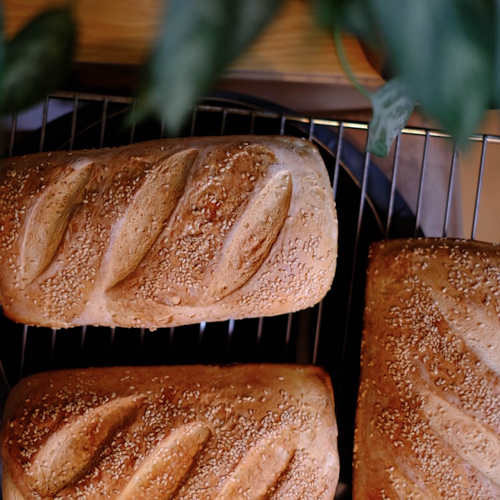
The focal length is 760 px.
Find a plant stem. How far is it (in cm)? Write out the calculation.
Pixel: (346, 64)
Edges: (334, 27), (369, 100)
Apparent span = √((369 − 334)² + (100 − 27)²) = 81 px
Physical span ≈ 4.2 cm
Distance = focal length × physical span ÷ apparent span = 760 × 4.2 ÷ 81 = 39.4 cm
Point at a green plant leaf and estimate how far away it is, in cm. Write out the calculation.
Pixel: (38, 59)
Edges: (8, 112), (67, 8)
Apparent span = √((67 − 8)² + (112 − 8)²) = 120 px
Physical span ≈ 5.7 cm
Distance = focal length × physical span ÷ apparent span = 760 × 5.7 ÷ 120 = 36.1 cm
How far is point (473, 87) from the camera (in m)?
0.27
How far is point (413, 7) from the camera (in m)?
0.25
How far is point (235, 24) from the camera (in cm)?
26.0
